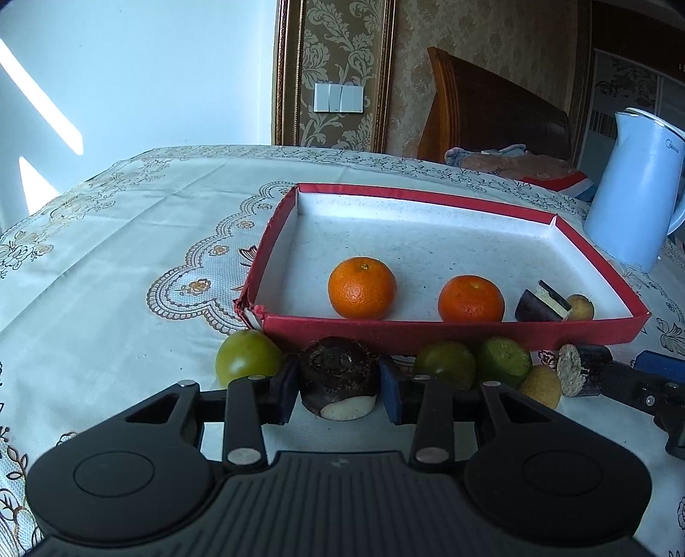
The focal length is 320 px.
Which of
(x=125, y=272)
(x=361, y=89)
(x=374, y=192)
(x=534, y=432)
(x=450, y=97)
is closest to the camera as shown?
(x=534, y=432)

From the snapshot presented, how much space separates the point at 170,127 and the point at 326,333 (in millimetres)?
831

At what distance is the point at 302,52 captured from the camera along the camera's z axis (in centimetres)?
71.6

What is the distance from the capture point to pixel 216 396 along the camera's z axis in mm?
93

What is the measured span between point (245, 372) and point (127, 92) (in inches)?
33.75

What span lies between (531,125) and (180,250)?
77.53 inches

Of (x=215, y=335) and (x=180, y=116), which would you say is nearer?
(x=215, y=335)

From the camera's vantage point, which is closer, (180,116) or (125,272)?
(125,272)

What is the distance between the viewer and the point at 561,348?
0.17 m

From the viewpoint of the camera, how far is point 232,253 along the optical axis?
264 mm

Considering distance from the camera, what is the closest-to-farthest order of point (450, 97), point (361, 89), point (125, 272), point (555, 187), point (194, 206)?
point (125, 272) → point (194, 206) → point (361, 89) → point (450, 97) → point (555, 187)

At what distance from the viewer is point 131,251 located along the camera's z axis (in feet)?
0.84

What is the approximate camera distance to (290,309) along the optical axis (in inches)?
8.20

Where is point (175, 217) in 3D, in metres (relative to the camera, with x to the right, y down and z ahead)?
(-0.180, -0.073, 0.314)

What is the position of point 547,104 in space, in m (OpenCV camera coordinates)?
(1.427, -1.234, 1.585)

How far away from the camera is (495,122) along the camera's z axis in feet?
4.07

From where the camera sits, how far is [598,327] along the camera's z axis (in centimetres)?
17.5

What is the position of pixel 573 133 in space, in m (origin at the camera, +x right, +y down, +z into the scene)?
(2.132, -1.383, 2.092)

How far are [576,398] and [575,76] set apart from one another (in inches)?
117.88

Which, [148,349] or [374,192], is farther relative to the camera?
[374,192]

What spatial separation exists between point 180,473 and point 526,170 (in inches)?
55.50

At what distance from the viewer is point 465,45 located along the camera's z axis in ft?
3.42

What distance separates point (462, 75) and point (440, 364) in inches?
52.68
